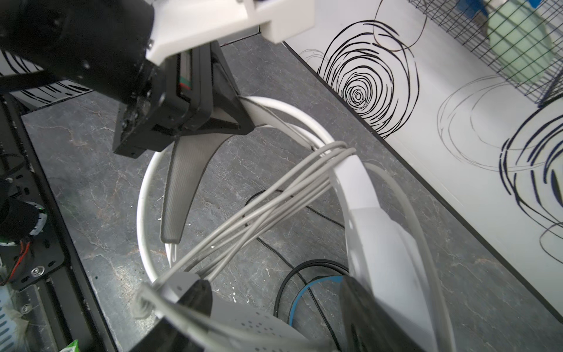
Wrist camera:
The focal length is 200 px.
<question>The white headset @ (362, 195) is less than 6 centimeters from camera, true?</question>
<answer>No.</answer>
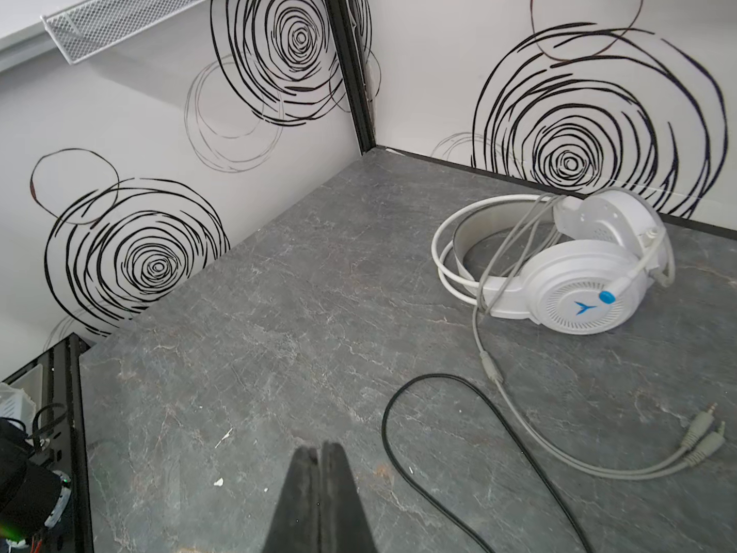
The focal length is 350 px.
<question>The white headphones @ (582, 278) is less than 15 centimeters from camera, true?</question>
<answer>No.</answer>
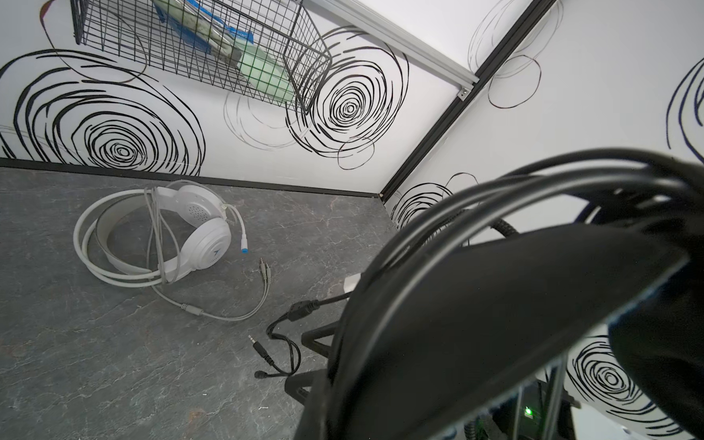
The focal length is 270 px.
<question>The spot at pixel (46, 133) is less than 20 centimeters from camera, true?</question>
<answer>No.</answer>
